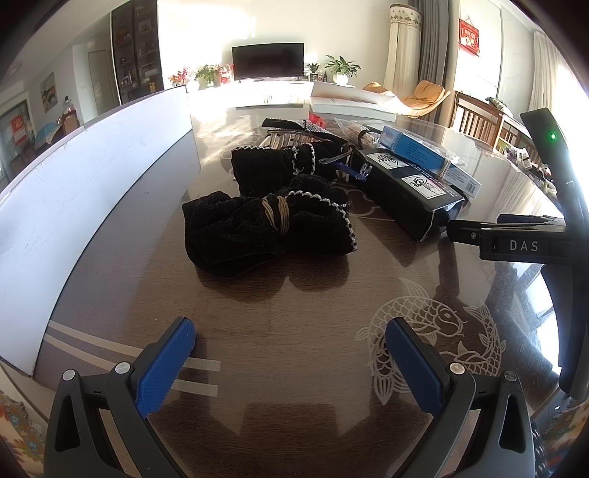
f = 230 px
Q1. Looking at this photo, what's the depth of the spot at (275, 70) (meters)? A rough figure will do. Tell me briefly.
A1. From where the picture was taken, the spot at (275, 70) is about 2.16 m away.

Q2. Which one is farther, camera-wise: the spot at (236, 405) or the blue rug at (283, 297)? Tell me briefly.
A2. This photo doesn't show any blue rug.

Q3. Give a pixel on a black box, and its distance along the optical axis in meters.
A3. (409, 191), 0.15 m

